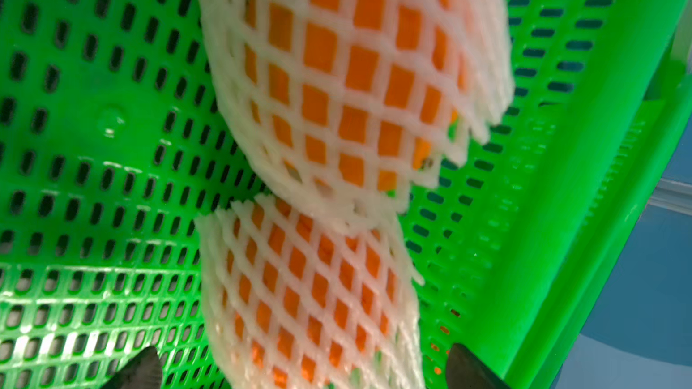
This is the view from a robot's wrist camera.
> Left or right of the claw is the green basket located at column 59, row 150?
Left.
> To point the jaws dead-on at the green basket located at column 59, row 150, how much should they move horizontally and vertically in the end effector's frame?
Left: 7.1 cm, then up: 5.4 cm.
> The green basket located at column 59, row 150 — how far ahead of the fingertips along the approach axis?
1.9 cm.
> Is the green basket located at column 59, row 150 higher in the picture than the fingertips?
Yes.
